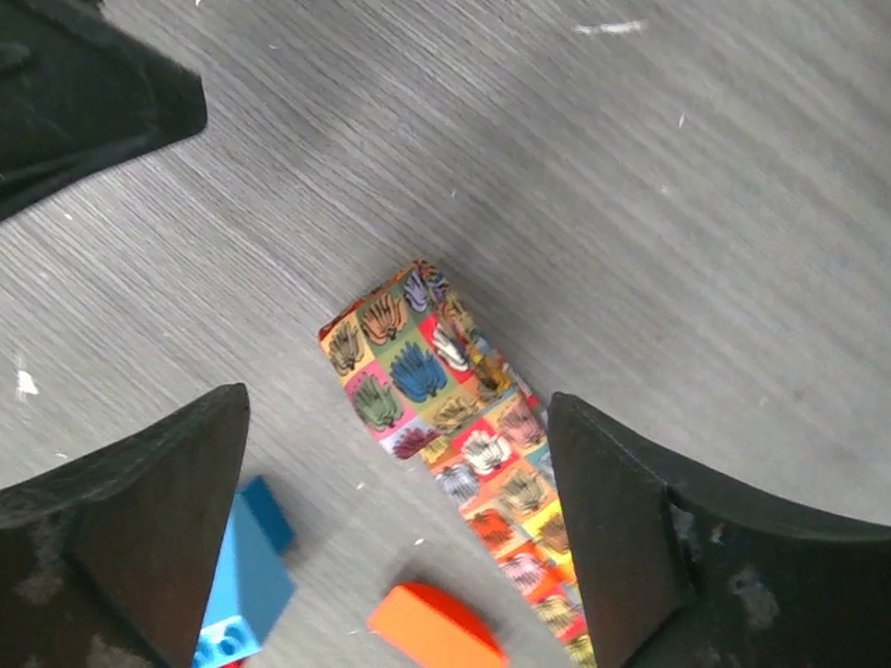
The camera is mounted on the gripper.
how far the blue block located at (256, 493) from gripper fingers
(in millimeters) A rough figure will do. Answer in JSON.

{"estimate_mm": 136}

